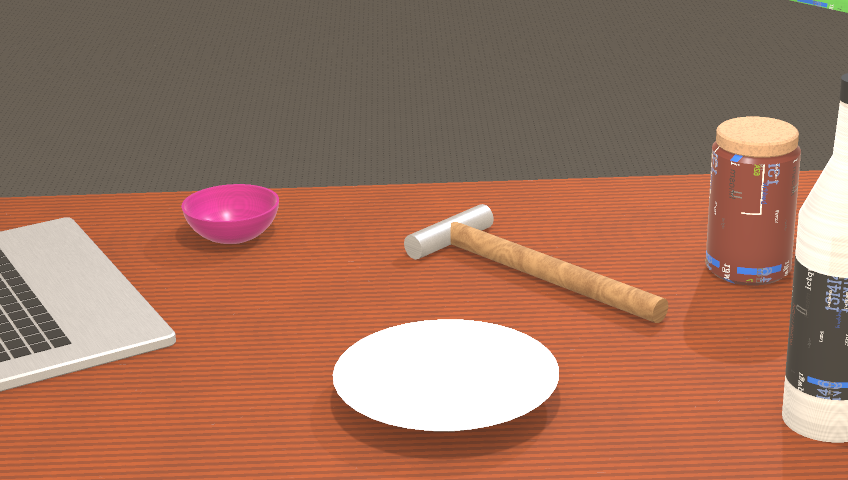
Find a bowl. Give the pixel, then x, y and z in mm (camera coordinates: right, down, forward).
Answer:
(231, 209), at (-214, -34, 1695)

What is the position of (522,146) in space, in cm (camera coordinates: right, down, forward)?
(25.6, -24.3, 396.2)

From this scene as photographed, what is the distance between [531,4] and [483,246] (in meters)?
3.707

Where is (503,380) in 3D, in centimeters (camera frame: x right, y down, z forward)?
(7.0, 12.5, 135.3)

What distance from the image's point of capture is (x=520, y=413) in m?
1.262

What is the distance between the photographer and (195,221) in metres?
1.615

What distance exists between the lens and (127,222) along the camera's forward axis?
1705 millimetres

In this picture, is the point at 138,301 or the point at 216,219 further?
the point at 216,219

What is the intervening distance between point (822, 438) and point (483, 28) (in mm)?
3785

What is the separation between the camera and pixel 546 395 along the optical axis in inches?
50.64

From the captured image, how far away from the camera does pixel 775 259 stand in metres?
1.508

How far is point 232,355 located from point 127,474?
0.207 m

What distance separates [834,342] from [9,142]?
3.224 meters

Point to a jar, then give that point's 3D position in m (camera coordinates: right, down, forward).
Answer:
(753,200), at (0.319, -0.038, 1.479)

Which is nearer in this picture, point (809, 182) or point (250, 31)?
point (809, 182)

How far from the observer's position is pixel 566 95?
14.174 ft

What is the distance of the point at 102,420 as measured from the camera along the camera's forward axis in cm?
131.5

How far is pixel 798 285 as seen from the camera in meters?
1.227
